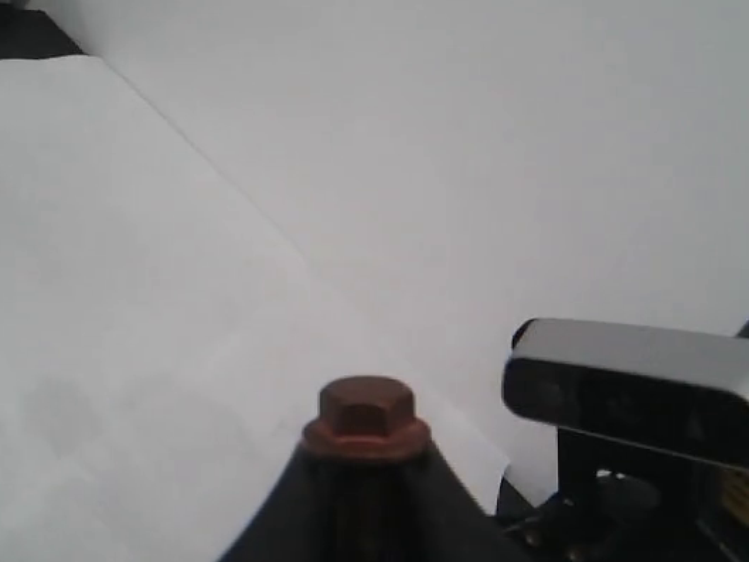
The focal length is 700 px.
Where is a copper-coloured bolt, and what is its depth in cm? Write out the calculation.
Position in the image: (366, 422)
Edges: (315, 419), (419, 419)
Size in the image = 419 - 315 = 104 px
True size ~ 1.7 cm
Distance = focal length * true size / size in the image = 700 * 1.7 / 104 = 11.4 cm
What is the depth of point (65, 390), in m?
0.413
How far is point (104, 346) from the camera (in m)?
0.452
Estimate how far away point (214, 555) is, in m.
0.408
